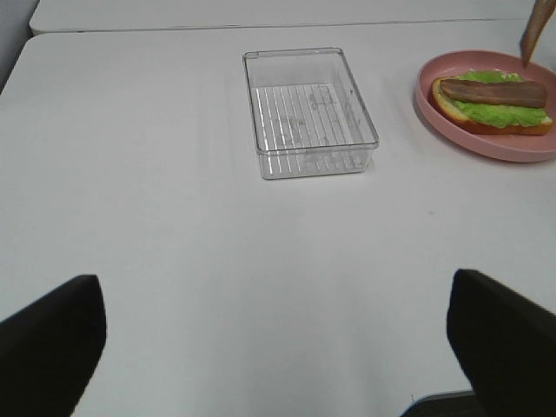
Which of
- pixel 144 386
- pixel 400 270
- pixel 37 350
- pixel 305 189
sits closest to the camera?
pixel 37 350

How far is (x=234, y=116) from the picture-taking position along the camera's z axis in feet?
1.80

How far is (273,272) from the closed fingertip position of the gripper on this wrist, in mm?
288

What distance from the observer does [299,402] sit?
0.33 meters

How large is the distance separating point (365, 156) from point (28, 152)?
0.39 metres

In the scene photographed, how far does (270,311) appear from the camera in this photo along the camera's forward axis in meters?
0.38

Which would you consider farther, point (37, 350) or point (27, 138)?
point (27, 138)

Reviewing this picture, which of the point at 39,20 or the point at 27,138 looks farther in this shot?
the point at 39,20

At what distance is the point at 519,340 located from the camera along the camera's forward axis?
0.300ft

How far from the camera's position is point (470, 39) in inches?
26.98

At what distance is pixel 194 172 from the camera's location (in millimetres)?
486

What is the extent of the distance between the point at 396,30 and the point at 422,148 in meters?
0.27

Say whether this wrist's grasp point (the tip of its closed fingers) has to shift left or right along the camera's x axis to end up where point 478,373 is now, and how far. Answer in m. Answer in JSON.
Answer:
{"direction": "right", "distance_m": 0.050}

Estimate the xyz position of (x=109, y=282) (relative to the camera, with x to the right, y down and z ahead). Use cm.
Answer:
(-15.1, 8.5, 39.3)

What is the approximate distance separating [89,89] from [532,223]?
559mm

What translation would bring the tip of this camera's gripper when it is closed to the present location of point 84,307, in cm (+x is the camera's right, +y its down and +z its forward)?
(-4.8, -0.2, -1.3)

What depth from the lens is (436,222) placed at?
1.471 feet

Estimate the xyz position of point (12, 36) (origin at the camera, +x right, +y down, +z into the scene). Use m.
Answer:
(-0.397, -0.231, 0.651)

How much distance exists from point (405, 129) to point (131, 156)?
13.25 inches

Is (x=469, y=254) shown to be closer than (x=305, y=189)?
Yes

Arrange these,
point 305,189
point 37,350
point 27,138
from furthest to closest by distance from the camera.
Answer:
point 27,138, point 305,189, point 37,350

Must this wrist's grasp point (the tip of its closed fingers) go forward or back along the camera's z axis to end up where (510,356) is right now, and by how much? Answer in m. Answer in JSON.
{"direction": "back", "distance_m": 0.027}

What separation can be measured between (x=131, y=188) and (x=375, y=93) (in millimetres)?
345

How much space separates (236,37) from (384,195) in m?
0.37

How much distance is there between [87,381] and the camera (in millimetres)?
111

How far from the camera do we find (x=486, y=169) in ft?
1.64

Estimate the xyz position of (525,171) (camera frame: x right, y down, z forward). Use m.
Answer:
(0.288, -0.021, 0.500)
